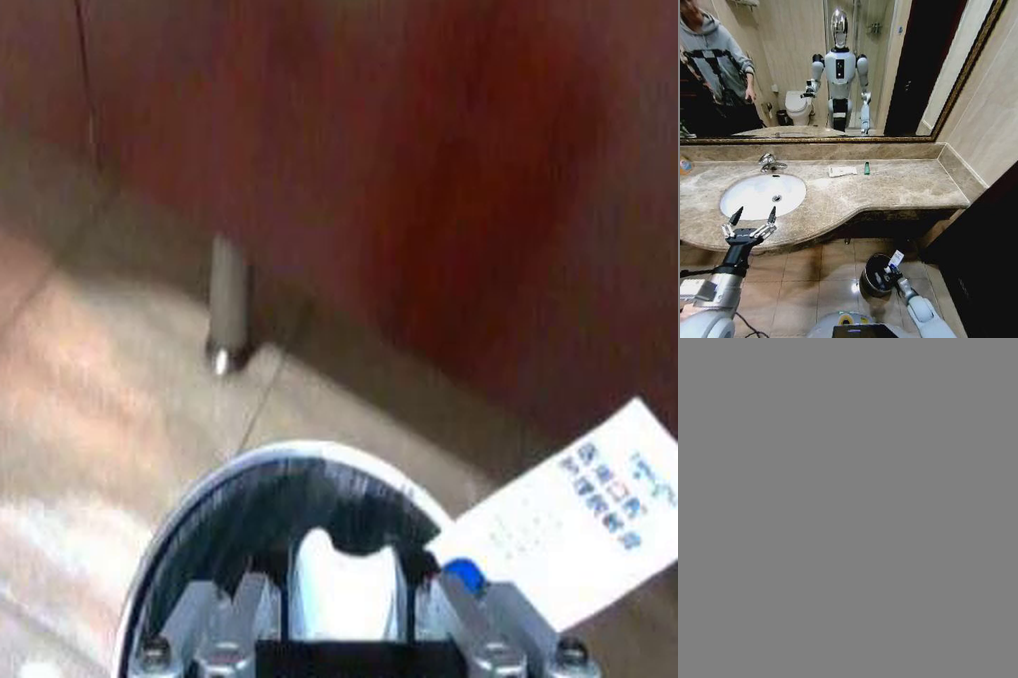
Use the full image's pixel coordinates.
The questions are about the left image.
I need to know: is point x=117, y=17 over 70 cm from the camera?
No.
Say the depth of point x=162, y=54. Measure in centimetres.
The depth is 49.3 cm.
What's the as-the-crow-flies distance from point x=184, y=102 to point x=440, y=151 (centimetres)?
Roughly 21.4 cm in a straight line.
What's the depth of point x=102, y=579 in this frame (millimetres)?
Point x=102, y=579 sits about 603 mm away.
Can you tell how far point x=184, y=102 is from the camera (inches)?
The depth is 20.2 in.
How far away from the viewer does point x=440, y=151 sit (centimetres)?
Roughly 44.9 cm from the viewpoint.
